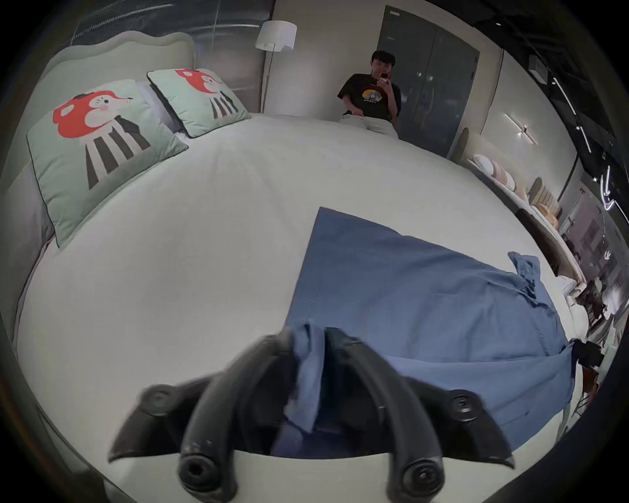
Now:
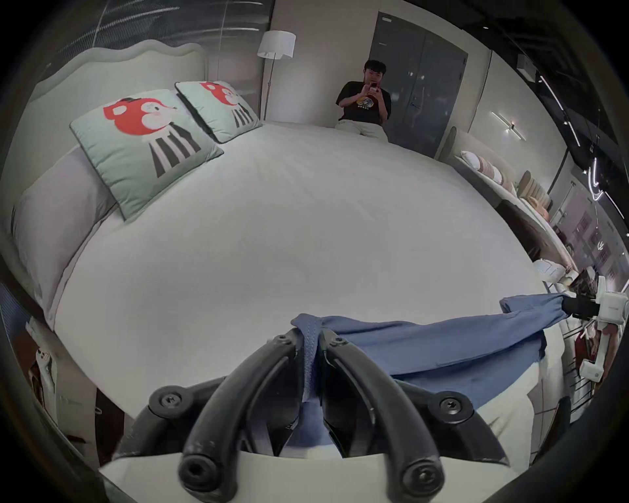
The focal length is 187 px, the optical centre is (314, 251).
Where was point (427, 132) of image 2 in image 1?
[438, 133]
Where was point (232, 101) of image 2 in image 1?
[213, 88]
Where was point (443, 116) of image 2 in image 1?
[453, 119]
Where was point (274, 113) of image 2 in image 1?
[273, 107]
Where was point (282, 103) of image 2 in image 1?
[284, 99]
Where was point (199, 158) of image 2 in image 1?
[147, 158]
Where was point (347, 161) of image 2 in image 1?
[349, 157]
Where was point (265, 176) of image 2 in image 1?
[218, 179]
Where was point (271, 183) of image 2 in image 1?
[222, 189]
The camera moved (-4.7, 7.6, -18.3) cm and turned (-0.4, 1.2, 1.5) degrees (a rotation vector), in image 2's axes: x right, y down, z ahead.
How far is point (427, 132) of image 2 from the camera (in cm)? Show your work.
In image 1: (438, 133)
Lens distortion: too large to triangulate
Depth ≈ 218.9 cm
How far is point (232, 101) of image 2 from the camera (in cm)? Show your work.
In image 1: (213, 88)
Lens distortion: too large to triangulate
Depth ≈ 67.4 cm
